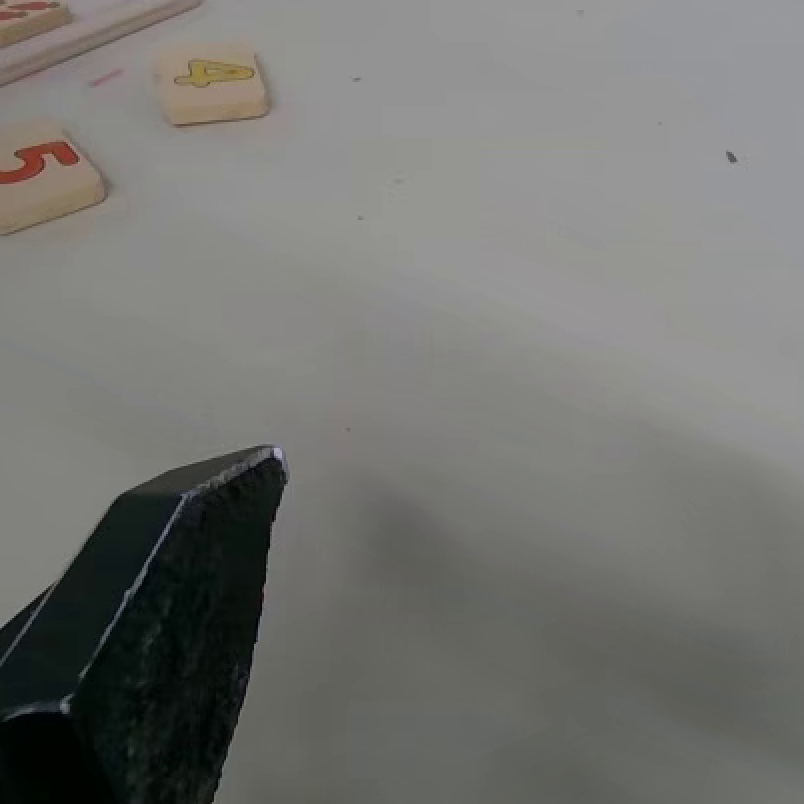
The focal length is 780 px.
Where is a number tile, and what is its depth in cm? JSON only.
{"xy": [209, 81], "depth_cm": 20.9}
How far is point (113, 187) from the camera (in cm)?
18.2
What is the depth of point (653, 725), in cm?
10.7
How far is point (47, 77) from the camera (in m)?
0.209
